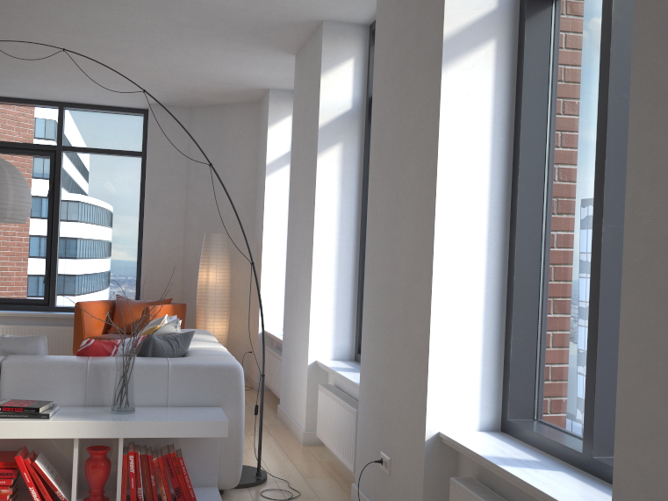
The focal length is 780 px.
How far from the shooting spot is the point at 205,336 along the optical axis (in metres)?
5.51

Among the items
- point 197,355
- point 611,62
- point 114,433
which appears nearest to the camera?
point 611,62

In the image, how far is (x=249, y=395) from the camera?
738 centimetres

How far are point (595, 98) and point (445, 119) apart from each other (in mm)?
600

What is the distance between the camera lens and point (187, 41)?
20.3ft

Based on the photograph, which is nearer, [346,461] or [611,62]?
[611,62]

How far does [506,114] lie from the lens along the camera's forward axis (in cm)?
334

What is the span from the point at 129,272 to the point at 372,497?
596cm

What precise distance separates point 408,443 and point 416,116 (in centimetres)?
146

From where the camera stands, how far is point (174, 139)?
8837 millimetres

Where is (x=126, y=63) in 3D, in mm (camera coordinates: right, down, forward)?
(-1858, -1676, 6975)

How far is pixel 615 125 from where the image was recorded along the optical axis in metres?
2.69

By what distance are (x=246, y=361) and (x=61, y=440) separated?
14.6ft

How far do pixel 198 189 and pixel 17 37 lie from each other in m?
2.90

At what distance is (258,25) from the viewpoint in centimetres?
569

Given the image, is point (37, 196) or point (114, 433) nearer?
point (114, 433)

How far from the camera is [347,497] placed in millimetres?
4260

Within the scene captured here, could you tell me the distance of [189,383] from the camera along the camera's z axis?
4.07 metres

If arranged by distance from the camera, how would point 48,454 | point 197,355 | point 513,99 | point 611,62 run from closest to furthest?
point 611,62, point 513,99, point 48,454, point 197,355

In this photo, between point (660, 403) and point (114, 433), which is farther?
point (114, 433)

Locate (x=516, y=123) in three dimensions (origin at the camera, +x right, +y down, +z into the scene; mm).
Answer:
(774, -540, 3328)

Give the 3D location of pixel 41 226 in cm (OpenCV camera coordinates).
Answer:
(-337, -27, 891)

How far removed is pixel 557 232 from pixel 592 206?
261mm
